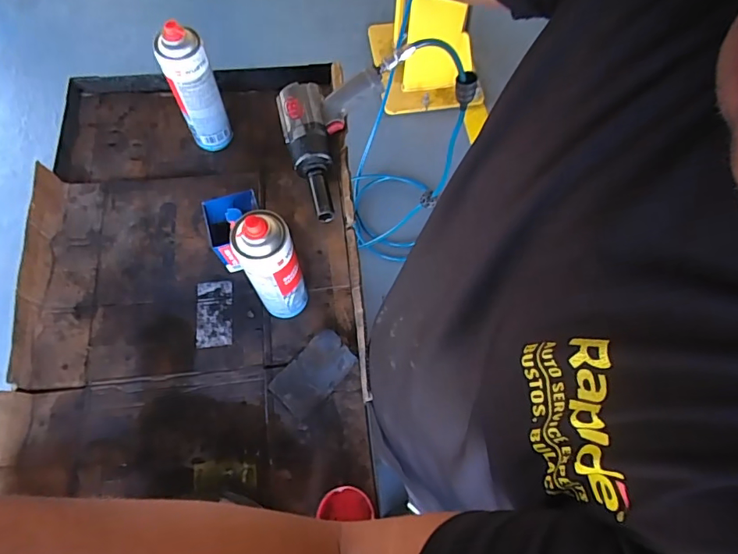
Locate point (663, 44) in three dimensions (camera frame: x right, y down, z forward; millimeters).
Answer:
(129, -102, 206)

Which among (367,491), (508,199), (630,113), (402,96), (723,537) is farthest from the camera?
(402,96)

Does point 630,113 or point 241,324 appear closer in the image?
point 630,113

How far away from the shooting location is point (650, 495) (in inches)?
6.91

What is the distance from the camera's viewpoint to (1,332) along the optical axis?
5.603 feet

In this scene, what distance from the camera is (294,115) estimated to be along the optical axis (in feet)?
2.464

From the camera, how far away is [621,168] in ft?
0.711

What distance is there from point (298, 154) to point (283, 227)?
24.5cm

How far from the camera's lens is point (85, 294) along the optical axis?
691 millimetres

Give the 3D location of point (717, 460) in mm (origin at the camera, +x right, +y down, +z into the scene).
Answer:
(120, 63, 162)

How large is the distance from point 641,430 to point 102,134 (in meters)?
0.897

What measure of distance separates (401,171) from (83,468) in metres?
1.602

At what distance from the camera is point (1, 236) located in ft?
5.867

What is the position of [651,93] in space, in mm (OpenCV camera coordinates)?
(126, -82, 209)

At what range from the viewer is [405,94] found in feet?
6.250

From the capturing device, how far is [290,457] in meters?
0.615

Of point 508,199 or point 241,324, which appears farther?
point 241,324

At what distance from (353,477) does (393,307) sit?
0.284 metres

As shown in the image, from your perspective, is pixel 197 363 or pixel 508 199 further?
pixel 197 363

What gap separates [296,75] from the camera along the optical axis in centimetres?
83.9

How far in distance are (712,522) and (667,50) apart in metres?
0.188

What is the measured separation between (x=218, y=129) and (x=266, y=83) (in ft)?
0.497

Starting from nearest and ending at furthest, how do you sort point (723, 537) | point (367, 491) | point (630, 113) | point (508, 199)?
point (723, 537) < point (630, 113) < point (508, 199) < point (367, 491)
